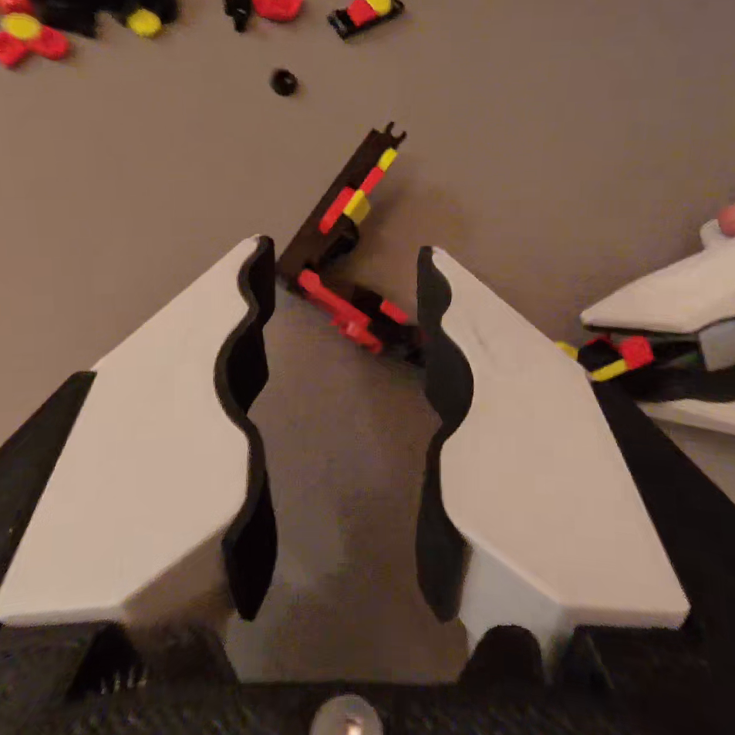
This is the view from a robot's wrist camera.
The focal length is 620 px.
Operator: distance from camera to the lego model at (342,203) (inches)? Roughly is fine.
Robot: About 6 inches
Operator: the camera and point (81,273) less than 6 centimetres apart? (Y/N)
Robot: N
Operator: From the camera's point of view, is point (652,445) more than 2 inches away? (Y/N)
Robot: Y
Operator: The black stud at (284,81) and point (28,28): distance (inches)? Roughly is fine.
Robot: About 3 inches
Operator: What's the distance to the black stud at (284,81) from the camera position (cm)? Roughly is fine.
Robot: About 19 centimetres
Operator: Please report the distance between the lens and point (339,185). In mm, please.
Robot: About 164 millimetres
